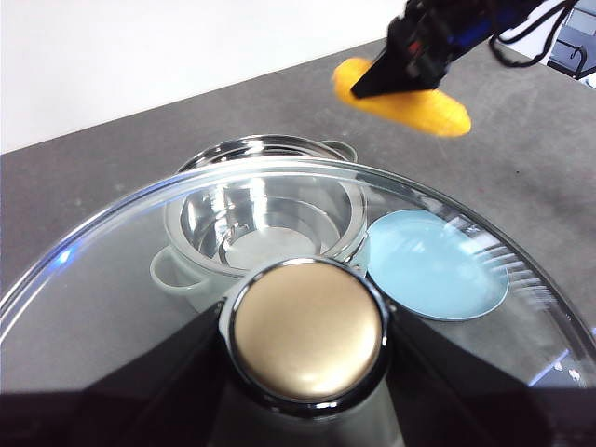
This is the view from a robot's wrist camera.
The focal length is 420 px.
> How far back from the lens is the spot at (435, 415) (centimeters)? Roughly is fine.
9 centimeters
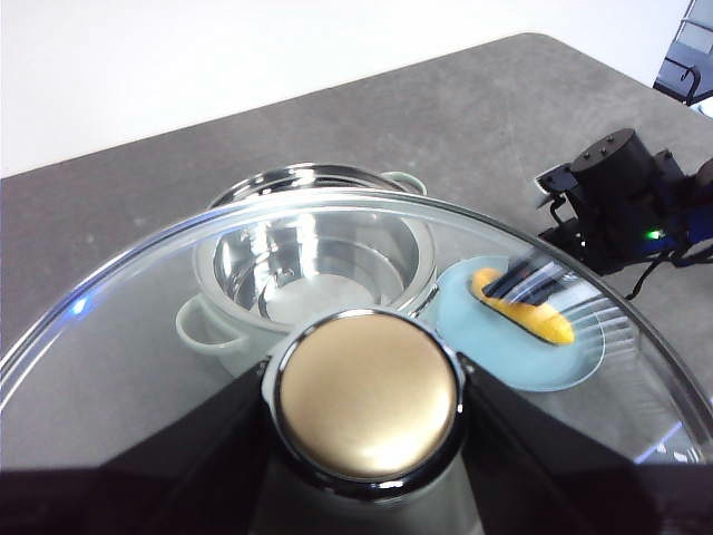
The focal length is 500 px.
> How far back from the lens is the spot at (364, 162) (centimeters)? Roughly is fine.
80 centimeters
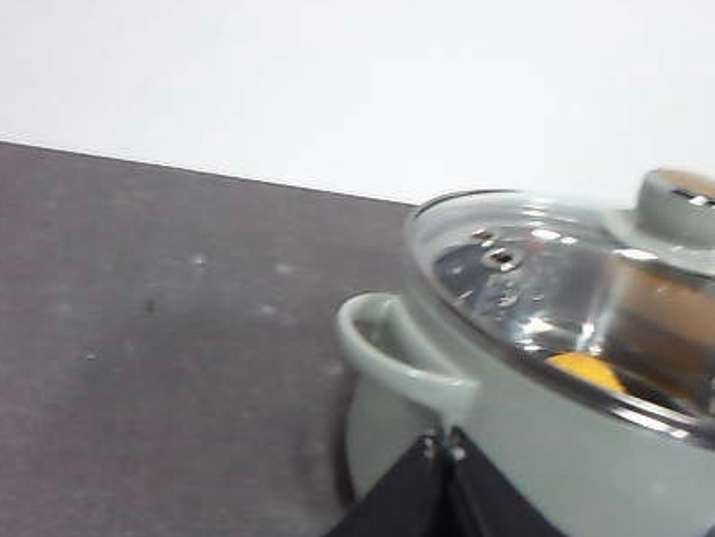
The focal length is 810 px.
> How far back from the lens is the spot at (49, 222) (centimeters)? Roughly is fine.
64 centimeters
